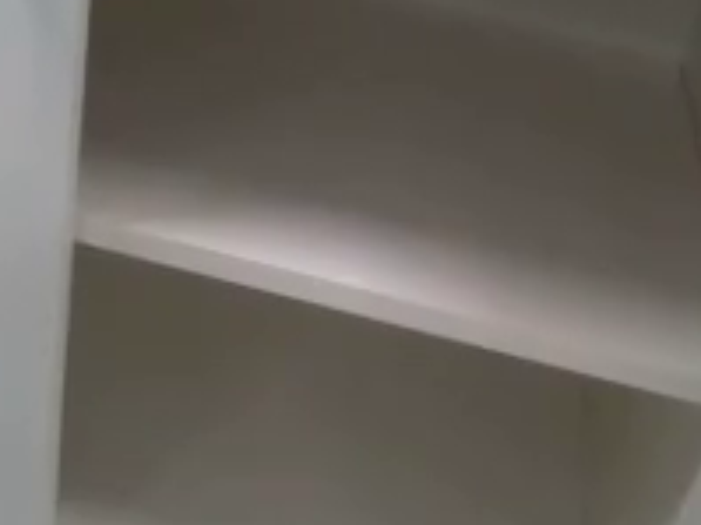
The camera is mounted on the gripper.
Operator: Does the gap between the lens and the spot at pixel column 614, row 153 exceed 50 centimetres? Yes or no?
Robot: yes
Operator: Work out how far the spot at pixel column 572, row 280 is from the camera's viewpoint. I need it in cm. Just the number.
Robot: 65.7
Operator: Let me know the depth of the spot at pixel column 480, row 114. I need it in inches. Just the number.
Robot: 32.5
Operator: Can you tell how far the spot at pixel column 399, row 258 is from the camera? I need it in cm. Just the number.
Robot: 64.0
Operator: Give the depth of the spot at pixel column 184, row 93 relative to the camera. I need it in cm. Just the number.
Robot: 76.4
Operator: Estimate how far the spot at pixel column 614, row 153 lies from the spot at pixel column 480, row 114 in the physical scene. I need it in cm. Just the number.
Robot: 9.7
